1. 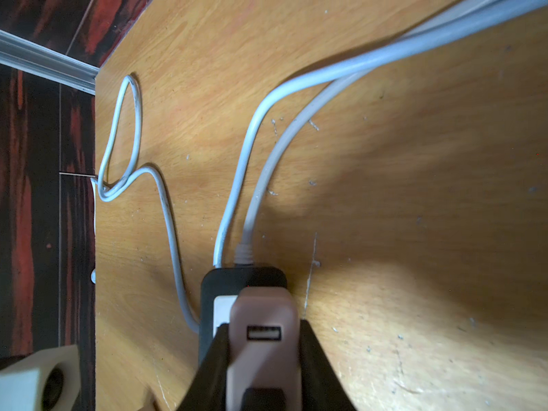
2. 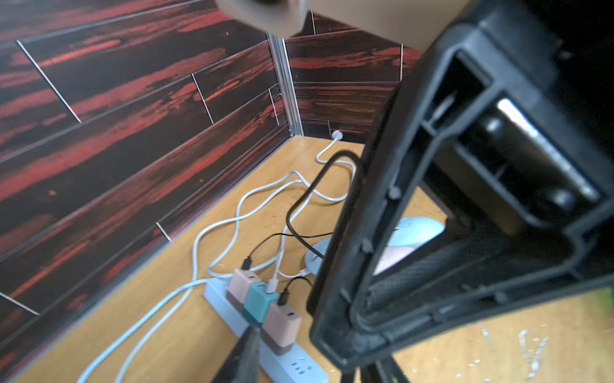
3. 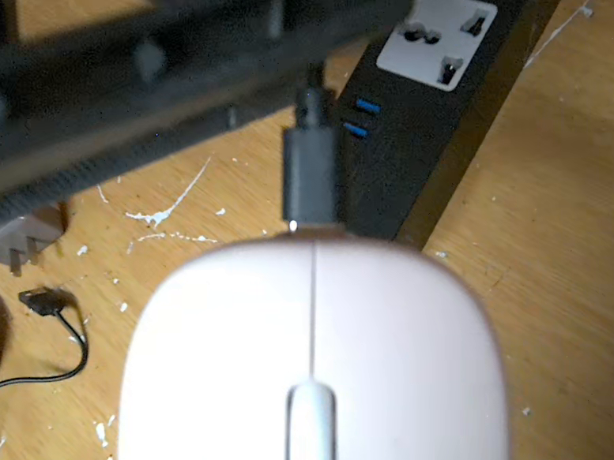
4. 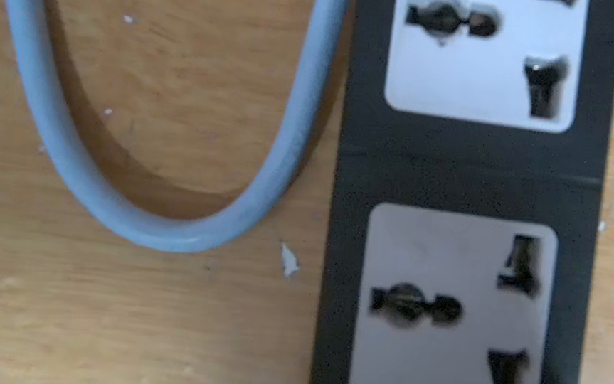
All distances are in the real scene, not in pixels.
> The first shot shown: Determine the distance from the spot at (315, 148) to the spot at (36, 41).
0.558 metres
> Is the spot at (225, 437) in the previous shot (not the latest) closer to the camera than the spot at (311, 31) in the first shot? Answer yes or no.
yes
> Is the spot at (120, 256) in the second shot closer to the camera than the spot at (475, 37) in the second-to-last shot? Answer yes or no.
no
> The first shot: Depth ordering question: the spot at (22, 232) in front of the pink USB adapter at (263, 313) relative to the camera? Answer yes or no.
no
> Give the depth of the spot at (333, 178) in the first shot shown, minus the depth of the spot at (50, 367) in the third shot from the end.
-0.236 metres
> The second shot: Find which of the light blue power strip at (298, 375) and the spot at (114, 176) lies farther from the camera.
the spot at (114, 176)
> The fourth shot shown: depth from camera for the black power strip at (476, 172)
0.076 metres
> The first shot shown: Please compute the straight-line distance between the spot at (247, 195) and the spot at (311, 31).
0.108 metres
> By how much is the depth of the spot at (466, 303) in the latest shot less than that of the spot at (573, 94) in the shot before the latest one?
0.130 metres
